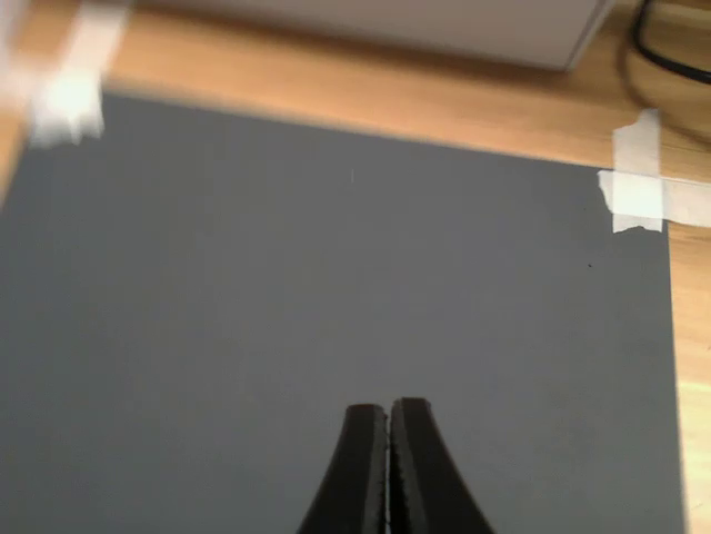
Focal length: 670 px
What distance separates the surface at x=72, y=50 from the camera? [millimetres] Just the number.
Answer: 441
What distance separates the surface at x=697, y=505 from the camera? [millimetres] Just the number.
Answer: 344
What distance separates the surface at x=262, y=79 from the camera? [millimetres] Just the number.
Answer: 439
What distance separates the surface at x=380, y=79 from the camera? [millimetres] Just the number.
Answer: 444
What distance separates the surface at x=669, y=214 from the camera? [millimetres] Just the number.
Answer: 414
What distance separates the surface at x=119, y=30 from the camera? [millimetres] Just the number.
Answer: 449
